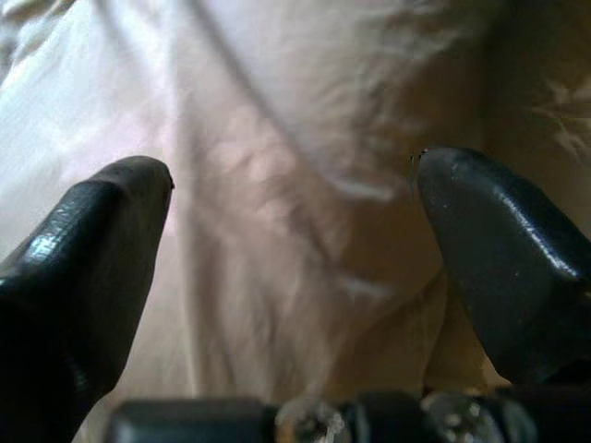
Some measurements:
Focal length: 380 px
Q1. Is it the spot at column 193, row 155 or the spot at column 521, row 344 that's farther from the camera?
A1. the spot at column 193, row 155

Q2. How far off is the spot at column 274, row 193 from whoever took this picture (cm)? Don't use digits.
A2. seventeen centimetres

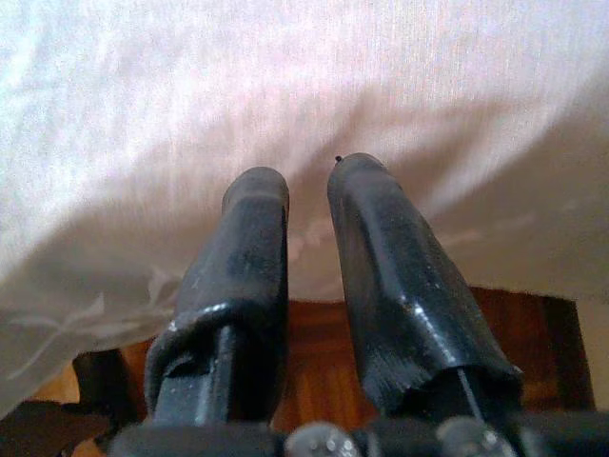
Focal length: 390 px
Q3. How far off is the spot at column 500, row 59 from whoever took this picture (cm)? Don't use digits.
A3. twelve centimetres

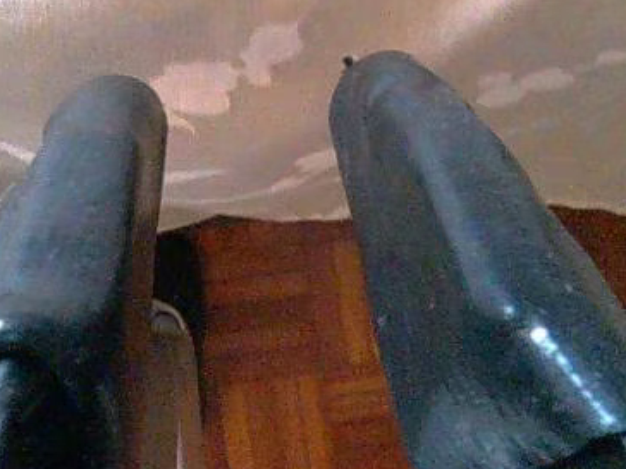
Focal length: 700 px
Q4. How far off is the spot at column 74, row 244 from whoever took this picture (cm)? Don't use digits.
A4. six centimetres

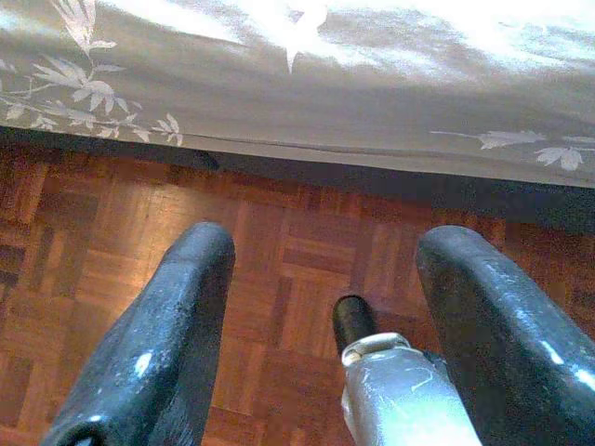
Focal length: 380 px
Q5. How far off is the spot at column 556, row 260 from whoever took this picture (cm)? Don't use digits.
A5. sixty-four centimetres

